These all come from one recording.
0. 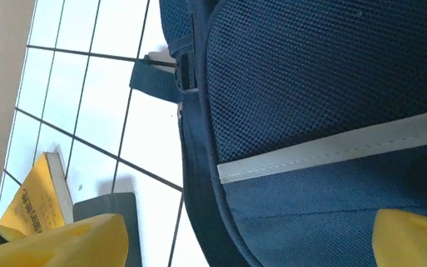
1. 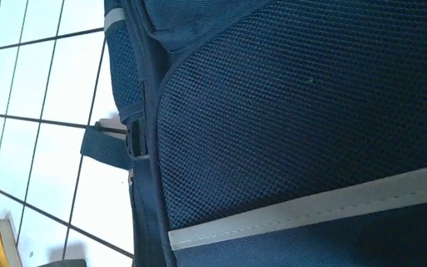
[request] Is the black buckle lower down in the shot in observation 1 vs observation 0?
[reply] yes
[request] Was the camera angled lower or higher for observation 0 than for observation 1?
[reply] lower
